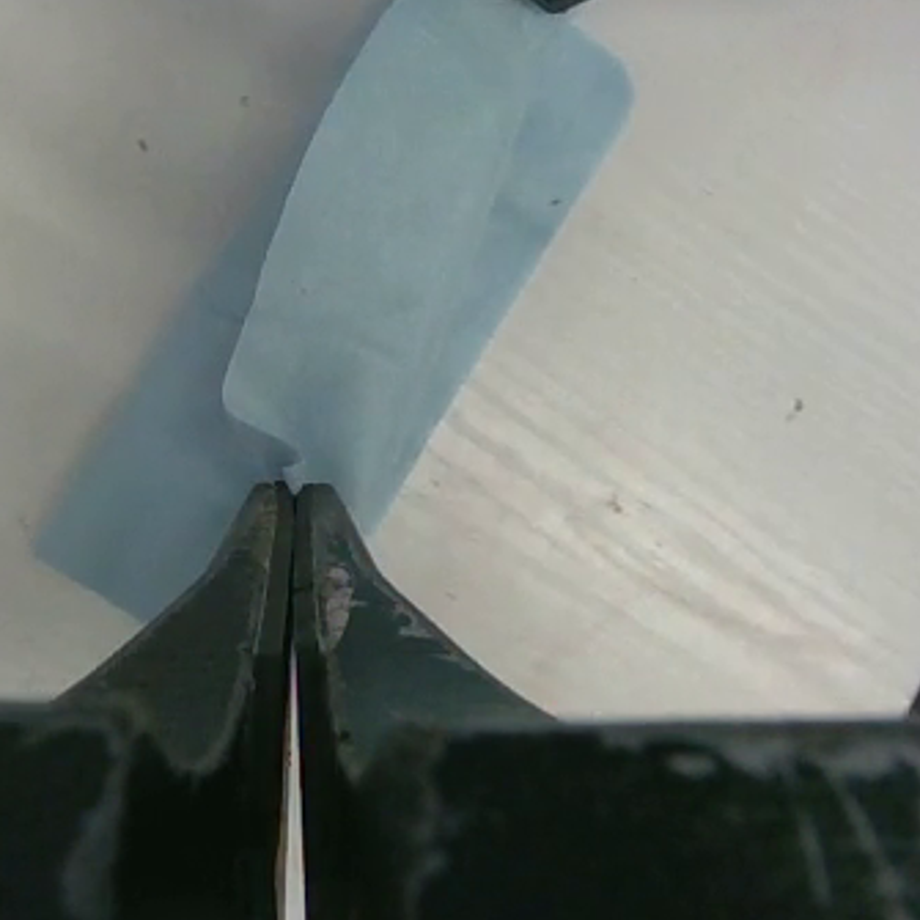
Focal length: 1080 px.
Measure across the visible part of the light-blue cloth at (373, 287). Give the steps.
Real span ≈ 4.8 cm
Edges: (253, 213), (479, 353)
Apparent span = √((479 - 253)² + (353 - 213)²) = 266 px
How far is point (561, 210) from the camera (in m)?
0.200
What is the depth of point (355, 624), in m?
0.093
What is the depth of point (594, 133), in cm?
20.3
